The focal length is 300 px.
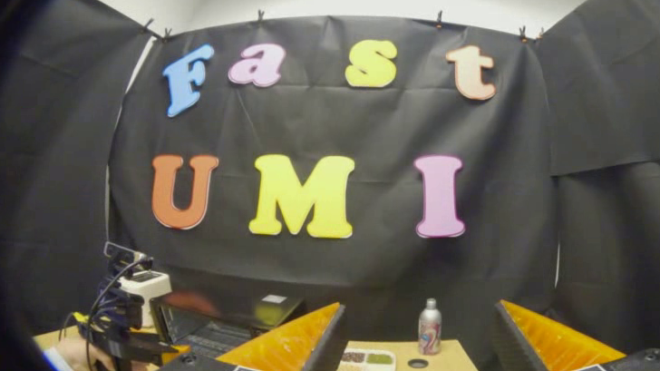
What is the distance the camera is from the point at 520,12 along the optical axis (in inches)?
38.76

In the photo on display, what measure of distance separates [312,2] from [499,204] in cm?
128.5

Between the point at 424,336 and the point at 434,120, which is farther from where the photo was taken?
the point at 434,120

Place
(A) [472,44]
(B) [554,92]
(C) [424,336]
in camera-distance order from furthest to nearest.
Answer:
1. (A) [472,44]
2. (B) [554,92]
3. (C) [424,336]

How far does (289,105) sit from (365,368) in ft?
3.233

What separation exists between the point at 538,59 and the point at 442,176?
2.488 ft

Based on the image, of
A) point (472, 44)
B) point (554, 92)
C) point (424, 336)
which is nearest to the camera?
point (424, 336)

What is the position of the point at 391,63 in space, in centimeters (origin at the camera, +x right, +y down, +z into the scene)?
(20.7, -53.5, 102.3)

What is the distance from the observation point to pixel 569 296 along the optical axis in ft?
2.172

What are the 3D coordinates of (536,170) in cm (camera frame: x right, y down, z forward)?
(73.0, -7.1, 85.5)

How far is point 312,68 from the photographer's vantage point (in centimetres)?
106.2

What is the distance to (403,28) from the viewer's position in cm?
103.7

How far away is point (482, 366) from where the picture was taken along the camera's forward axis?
77.4 centimetres

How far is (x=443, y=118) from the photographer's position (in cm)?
95.9

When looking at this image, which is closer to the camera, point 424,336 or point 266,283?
point 424,336

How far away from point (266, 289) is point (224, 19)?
1348 mm

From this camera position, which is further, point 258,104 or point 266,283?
point 258,104

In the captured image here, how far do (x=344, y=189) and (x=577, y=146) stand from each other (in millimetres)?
817

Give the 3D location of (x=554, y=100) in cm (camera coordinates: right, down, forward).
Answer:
(81.5, -38.9, 81.6)

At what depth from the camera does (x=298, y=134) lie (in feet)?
3.396

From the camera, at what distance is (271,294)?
93.1cm

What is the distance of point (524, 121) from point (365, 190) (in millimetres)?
673

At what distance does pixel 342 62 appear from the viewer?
3.451 feet
